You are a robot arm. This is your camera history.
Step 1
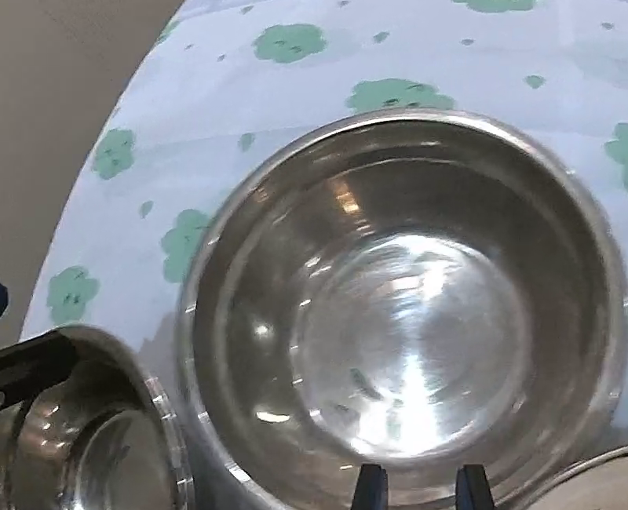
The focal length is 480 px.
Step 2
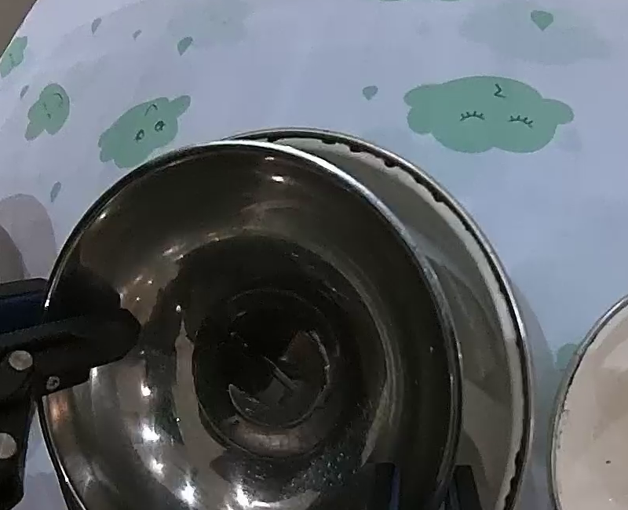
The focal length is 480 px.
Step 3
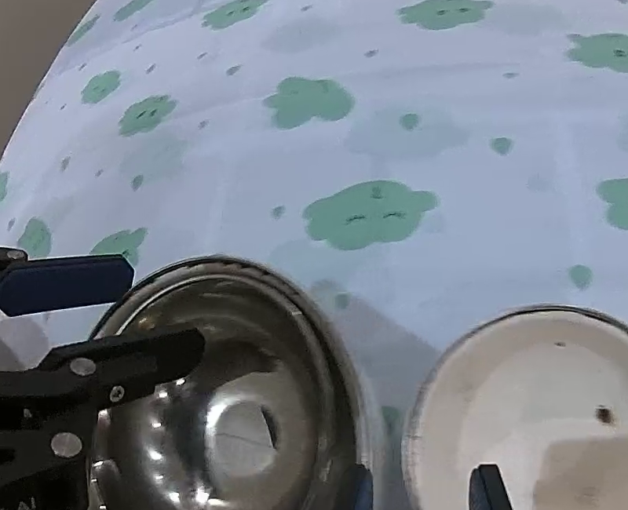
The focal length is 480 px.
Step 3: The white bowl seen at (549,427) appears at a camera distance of 183 millimetres.
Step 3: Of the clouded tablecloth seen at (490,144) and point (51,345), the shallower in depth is the clouded tablecloth seen at (490,144).
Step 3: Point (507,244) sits 228 millimetres from the camera.
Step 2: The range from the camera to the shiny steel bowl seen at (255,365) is 157 millimetres.
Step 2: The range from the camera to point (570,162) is 179 millimetres.
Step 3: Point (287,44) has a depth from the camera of 364 millimetres.
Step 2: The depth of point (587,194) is 172 millimetres.
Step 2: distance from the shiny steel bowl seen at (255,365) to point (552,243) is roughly 120 millimetres
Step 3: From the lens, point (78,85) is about 488 millimetres away.
